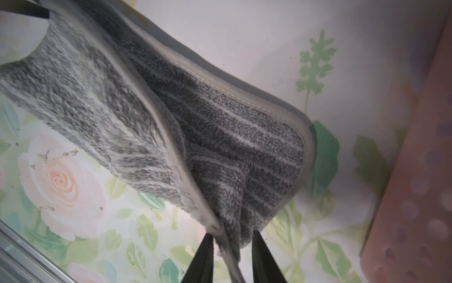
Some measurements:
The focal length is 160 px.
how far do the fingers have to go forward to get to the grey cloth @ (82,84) Around 5.2 centimeters forward.
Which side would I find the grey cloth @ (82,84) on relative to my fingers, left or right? Pretty sure it's left.
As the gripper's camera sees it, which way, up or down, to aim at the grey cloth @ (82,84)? It has to go up to point at the grey cloth @ (82,84).
